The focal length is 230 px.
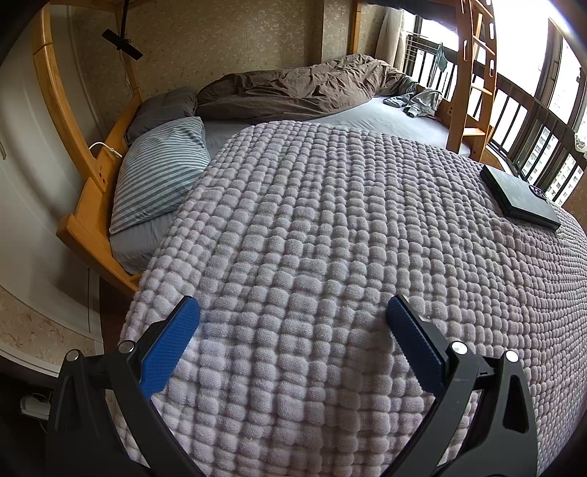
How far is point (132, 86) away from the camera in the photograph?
1.095 m

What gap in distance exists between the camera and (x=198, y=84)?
4.730 ft

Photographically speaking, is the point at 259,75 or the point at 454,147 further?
the point at 259,75

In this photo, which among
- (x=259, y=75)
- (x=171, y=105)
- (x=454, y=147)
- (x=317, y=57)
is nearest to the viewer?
(x=454, y=147)

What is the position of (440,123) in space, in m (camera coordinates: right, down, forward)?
(1.003, -0.798, 1.134)

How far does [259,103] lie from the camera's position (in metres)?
1.025

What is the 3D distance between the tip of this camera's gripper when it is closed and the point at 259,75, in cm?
159.8

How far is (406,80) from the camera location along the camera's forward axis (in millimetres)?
1196

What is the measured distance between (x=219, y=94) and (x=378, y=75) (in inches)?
46.12

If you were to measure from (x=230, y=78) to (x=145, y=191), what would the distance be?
3.569 ft

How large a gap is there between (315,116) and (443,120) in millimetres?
902

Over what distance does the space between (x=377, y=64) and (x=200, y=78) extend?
4.779 feet

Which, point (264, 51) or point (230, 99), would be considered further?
point (264, 51)

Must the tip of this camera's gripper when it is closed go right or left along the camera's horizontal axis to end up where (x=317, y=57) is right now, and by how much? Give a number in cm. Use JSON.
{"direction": "right", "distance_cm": 23.4}

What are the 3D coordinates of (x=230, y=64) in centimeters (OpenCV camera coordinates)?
(-51.8, -149.0, 141.5)

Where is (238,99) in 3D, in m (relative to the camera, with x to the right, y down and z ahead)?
(-0.295, -0.782, 1.042)

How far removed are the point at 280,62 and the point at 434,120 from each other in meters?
1.394

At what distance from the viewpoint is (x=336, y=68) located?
4.565ft

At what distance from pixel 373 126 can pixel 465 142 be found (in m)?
0.664

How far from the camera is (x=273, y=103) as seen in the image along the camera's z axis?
102.9cm

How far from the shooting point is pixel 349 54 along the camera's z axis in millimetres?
1552

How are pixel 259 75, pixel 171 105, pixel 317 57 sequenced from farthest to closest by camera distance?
pixel 317 57 > pixel 259 75 > pixel 171 105

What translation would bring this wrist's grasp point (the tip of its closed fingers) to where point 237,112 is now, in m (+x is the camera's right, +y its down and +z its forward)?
(-0.292, -0.723, 0.915)

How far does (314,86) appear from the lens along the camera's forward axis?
1.198 metres

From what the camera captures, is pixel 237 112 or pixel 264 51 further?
pixel 264 51

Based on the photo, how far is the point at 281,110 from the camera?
1026 millimetres
